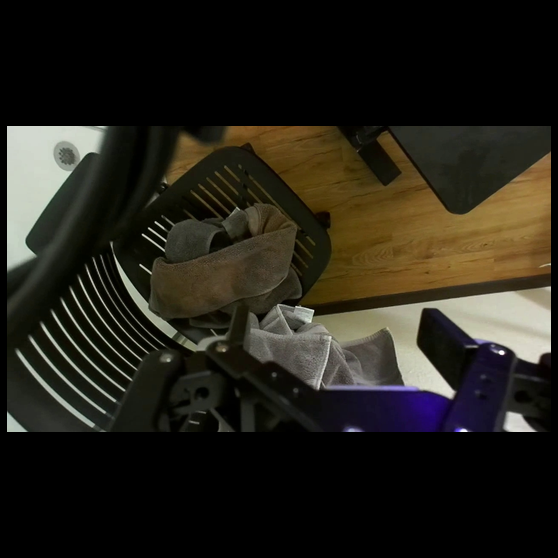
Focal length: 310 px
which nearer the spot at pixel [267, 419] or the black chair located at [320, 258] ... the spot at pixel [267, 419]
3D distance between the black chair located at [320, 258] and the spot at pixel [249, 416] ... 70.7 centimetres
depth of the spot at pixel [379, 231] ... 125.6 centimetres
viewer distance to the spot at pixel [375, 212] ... 123.6 centimetres
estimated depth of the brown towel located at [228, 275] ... 74.6 centimetres
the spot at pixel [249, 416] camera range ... 9.8 centimetres
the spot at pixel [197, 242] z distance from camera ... 70.6 centimetres
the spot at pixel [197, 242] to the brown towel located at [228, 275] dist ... 10.5 centimetres
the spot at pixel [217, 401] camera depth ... 11.6 centimetres
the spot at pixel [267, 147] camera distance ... 122.3 centimetres
